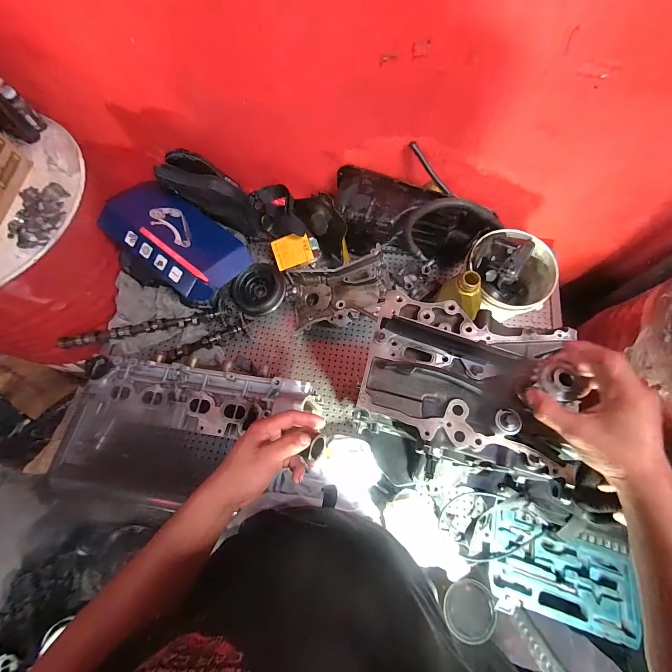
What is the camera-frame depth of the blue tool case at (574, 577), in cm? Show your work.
Opposite edges: (489, 544), (639, 605)
Actual size across the view ≈ 32.8 cm
Size in pixels = √((639 − 489)² + (605 − 544)²) = 162 px
Focal length ≈ 320 px
Distance = focal length × actual size ÷ size in pixels = 320 × 32.8 ÷ 162 = 64.8 cm
